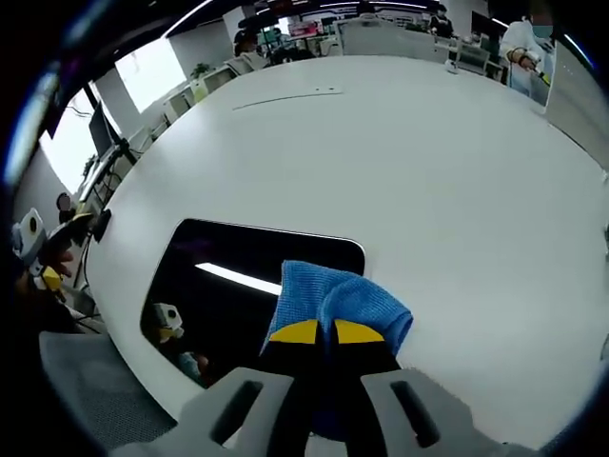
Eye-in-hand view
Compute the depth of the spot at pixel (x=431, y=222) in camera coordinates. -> 15.8 centimetres
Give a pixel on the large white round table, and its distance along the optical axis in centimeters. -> (x=400, y=162), 20.5 centimetres
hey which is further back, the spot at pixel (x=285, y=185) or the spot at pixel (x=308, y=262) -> the spot at pixel (x=285, y=185)
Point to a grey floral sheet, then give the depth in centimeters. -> I can't see the grey floral sheet here.
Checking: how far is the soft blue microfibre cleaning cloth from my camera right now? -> 11.2 centimetres
